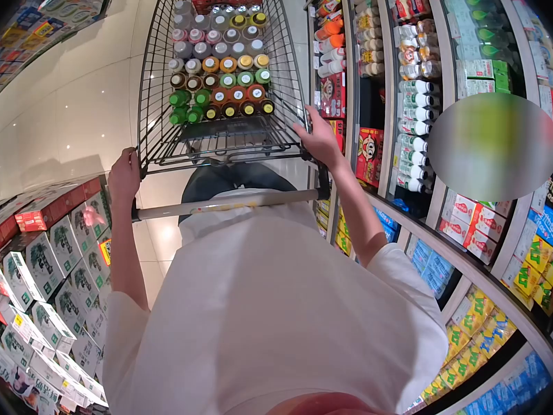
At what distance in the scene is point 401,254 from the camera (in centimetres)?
31.6

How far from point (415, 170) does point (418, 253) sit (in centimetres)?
28.1

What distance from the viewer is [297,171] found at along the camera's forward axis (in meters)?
1.752

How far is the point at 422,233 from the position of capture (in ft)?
1.617

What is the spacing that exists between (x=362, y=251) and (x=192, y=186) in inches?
20.82

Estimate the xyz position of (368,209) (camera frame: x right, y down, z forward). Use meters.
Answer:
(0.202, 0.005, 0.440)

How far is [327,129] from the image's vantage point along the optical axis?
48.5 cm

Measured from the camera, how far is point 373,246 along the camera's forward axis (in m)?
0.423

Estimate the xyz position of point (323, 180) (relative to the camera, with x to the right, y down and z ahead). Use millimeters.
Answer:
(118, -69, 523)

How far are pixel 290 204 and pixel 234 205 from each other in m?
0.140

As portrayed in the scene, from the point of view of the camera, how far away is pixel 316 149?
0.482 m

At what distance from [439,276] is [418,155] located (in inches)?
15.66

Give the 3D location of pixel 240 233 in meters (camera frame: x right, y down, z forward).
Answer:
(-0.060, 0.044, 0.356)

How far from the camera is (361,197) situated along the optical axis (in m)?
0.444

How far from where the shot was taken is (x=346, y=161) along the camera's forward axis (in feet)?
1.544

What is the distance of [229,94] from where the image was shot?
0.683 metres

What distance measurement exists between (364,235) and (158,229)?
1391mm
